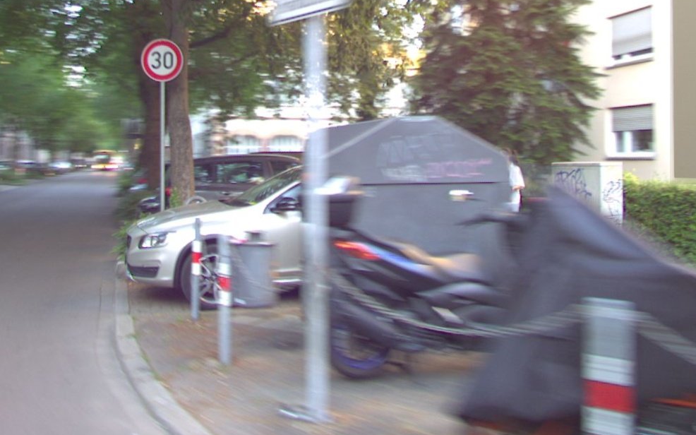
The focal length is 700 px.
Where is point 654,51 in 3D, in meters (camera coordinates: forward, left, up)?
(21.55, -8.89, 4.78)

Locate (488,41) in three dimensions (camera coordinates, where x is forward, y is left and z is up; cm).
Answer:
(1982, -387, 477)

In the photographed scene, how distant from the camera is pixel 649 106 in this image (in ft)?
70.7

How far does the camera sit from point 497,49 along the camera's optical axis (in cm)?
1937

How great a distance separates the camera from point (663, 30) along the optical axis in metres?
20.7

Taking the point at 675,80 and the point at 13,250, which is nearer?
the point at 13,250

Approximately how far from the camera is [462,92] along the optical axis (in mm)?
20100

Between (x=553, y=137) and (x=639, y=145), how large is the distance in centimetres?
455

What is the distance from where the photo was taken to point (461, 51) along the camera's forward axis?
20106 mm

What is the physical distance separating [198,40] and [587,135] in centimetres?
1181

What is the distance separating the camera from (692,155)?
20092 millimetres

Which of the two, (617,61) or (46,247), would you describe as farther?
(617,61)

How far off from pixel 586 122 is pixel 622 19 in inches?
164

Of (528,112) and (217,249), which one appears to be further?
(528,112)

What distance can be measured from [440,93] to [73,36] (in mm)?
12997

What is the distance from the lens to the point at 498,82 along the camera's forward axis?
19736 millimetres

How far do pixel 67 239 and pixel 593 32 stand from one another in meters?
14.3

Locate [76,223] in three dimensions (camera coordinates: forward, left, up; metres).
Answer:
(18.99, 7.56, -0.19)

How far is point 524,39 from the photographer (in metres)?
20.7

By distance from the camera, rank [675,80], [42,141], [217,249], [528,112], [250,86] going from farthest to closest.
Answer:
[42,141] → [250,86] → [528,112] → [675,80] → [217,249]

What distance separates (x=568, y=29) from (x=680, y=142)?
14.1 ft

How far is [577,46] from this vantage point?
24279 millimetres

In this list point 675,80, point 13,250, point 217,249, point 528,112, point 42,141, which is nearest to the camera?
point 217,249
